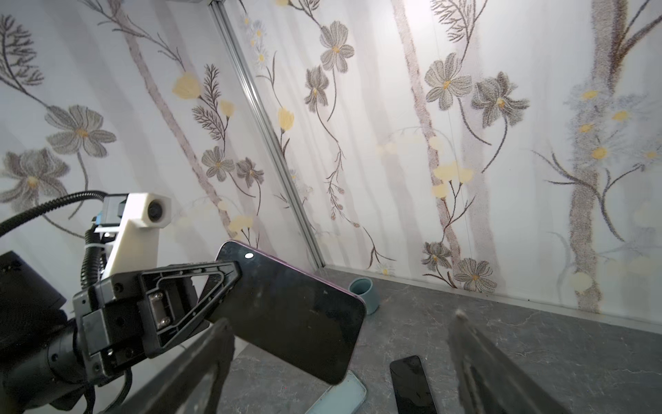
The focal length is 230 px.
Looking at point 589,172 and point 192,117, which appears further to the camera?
point 192,117

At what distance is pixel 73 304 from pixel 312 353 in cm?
18.4

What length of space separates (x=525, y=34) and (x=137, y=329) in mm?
648

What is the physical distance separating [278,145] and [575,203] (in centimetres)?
83.4

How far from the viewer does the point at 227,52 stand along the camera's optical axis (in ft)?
2.496

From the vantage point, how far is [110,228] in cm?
21.7

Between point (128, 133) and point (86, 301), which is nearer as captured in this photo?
point (86, 301)

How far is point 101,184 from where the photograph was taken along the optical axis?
541mm

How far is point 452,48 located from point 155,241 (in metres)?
0.580

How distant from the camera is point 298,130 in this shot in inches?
31.34

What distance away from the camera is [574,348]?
445mm

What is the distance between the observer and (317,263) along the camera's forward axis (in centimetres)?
101.9

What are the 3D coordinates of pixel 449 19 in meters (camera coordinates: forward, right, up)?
(0.459, 0.214, 0.330)

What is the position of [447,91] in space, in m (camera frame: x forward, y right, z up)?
(0.511, 0.235, 0.218)

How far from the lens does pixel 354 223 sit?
2.731 ft

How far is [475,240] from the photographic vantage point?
23.91 inches

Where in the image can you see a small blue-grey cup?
(364, 292)

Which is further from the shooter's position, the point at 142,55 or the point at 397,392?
the point at 142,55
